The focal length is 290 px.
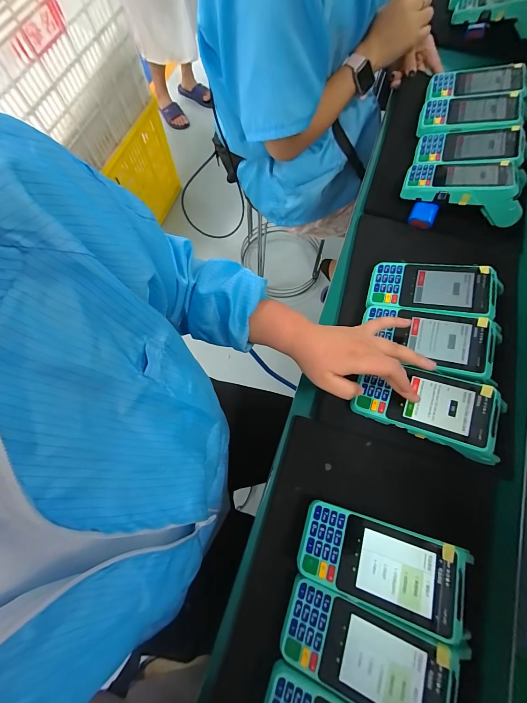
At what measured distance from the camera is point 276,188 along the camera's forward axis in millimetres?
674

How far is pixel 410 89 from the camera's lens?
1.854 feet

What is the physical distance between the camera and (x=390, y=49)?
51.3 centimetres

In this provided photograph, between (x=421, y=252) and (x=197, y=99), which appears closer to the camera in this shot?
(x=421, y=252)

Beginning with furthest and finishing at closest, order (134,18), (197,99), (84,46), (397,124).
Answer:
1. (197,99)
2. (134,18)
3. (84,46)
4. (397,124)

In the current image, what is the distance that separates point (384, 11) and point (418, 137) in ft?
0.630

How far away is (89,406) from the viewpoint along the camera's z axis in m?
0.177

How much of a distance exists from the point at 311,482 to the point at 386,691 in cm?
17.6

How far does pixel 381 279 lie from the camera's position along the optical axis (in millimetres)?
416

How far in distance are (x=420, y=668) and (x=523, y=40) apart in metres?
1.056

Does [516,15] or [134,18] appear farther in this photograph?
[134,18]

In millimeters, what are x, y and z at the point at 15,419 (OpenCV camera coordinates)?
(-121, 33, 142)

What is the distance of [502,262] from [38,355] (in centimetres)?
59.8

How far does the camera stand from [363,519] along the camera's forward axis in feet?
1.010

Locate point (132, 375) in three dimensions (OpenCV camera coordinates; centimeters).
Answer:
(-9.1, 1.6, 20.2)

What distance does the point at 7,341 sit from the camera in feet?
0.472

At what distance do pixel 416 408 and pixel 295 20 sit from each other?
534 millimetres

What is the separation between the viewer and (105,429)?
0.183 metres

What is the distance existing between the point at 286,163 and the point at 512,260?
1.544ft

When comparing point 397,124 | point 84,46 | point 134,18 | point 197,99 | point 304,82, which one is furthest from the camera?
point 197,99

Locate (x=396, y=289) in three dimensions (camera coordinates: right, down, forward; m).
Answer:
(0.184, -0.086, 0.404)

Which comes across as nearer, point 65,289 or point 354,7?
point 65,289

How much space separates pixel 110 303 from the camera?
193 millimetres
